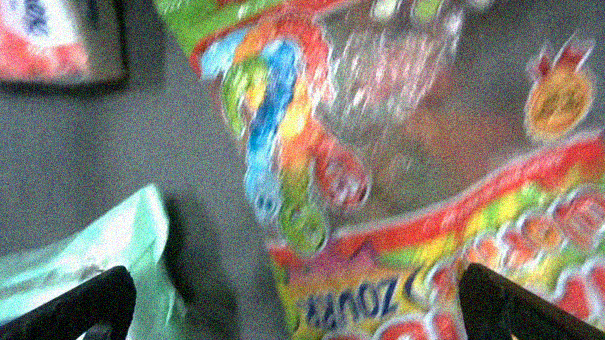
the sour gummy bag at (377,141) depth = 4.2 inches.
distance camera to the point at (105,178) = 5.6 inches.
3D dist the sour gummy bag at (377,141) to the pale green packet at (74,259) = 4.9 inches.
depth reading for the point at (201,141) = 5.3 inches.
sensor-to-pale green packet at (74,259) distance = 4.8 inches.
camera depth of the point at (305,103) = 4.3 inches.
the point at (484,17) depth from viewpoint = 4.2 inches.
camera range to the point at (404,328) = 4.2 inches.
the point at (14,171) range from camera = 5.8 inches.
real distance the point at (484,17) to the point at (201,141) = 4.5 inches.
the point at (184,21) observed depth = 4.8 inches.
